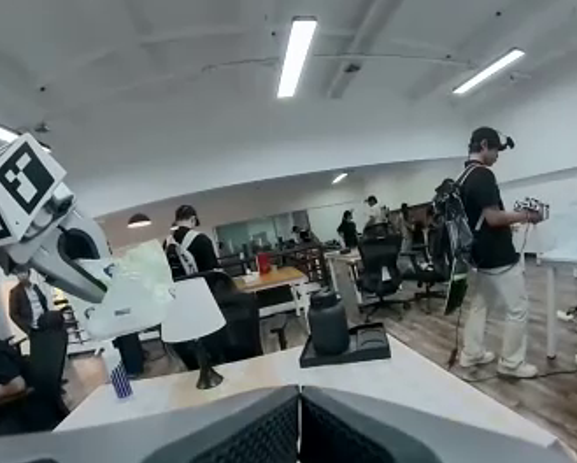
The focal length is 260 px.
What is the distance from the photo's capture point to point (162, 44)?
273.3 centimetres

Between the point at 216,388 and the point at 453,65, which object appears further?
the point at 453,65

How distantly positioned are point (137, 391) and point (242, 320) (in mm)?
517

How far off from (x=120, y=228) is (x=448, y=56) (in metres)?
6.359

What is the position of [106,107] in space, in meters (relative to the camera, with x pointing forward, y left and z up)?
(3.500, 2.761, 1.920)

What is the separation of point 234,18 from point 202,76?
3.566 ft

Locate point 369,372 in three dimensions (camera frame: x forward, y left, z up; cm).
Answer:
(69.4, -23.6, -41.4)

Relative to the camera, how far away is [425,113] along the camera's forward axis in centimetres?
431.1

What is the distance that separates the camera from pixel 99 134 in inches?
144.59

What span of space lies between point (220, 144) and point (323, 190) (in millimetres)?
1986

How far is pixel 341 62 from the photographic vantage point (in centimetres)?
339.8

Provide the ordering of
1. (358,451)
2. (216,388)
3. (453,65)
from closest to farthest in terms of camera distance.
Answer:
(358,451) < (216,388) < (453,65)

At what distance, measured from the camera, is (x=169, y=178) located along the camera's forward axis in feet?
12.502

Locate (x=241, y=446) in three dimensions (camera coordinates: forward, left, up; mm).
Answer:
(66, 15, -65)

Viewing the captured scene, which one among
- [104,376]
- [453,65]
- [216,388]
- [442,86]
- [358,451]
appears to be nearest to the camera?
[358,451]

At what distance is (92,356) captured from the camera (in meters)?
3.410

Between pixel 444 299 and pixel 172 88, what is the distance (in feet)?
15.798

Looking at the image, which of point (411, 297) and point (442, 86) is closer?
point (411, 297)

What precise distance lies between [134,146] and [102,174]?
655mm

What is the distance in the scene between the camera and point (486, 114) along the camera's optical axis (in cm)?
395.4

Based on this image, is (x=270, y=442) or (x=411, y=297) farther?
(x=411, y=297)

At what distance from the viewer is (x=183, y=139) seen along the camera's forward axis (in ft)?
12.618

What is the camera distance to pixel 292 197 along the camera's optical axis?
4.834 metres
